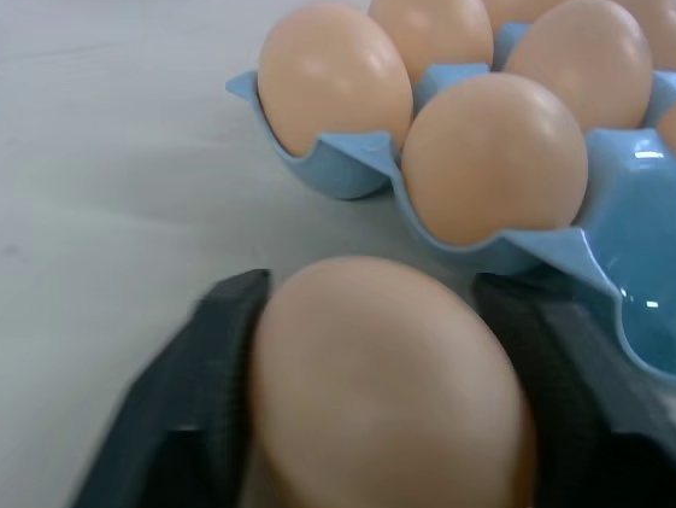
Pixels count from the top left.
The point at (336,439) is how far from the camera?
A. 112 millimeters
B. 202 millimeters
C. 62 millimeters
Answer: C
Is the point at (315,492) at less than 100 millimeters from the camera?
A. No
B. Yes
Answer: B
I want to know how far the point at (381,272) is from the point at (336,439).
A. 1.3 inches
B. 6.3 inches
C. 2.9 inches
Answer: A
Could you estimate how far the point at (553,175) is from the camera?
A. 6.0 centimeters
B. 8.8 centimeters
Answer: B
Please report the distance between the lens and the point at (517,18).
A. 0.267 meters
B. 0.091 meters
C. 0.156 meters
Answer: C
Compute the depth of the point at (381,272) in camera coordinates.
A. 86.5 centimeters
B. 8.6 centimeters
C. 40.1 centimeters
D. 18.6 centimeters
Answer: B
